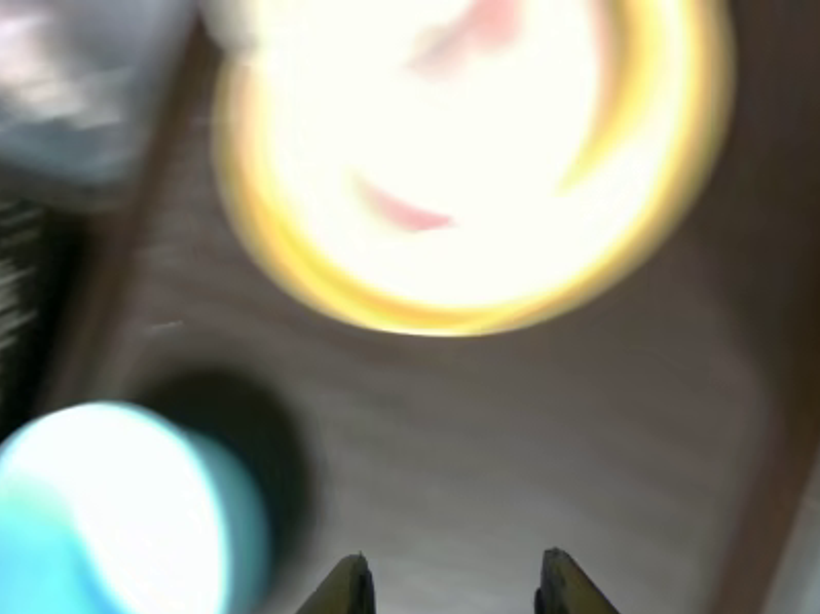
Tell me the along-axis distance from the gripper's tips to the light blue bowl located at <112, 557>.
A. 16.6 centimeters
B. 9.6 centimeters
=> A. 16.6 centimeters
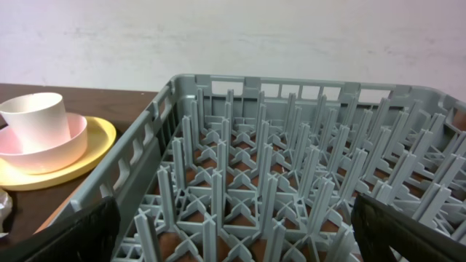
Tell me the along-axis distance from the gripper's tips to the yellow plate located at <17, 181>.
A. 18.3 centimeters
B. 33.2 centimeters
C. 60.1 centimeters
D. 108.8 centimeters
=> A. 18.3 centimeters
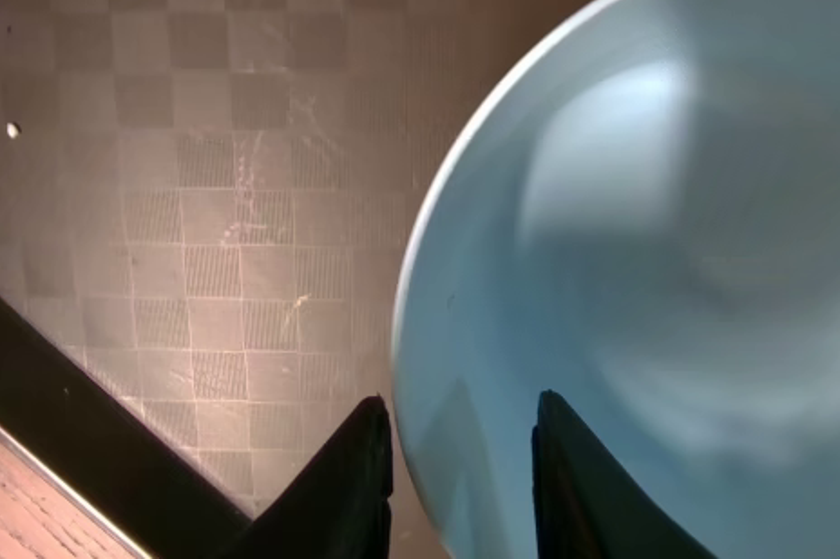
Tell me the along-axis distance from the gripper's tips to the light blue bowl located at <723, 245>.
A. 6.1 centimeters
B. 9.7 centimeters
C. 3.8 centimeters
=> C. 3.8 centimeters
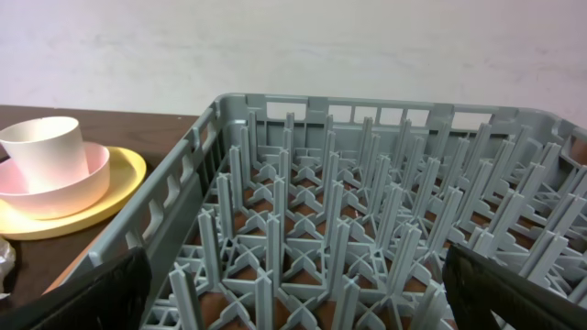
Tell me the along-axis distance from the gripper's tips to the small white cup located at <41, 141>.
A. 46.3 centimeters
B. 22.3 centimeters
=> B. 22.3 centimeters
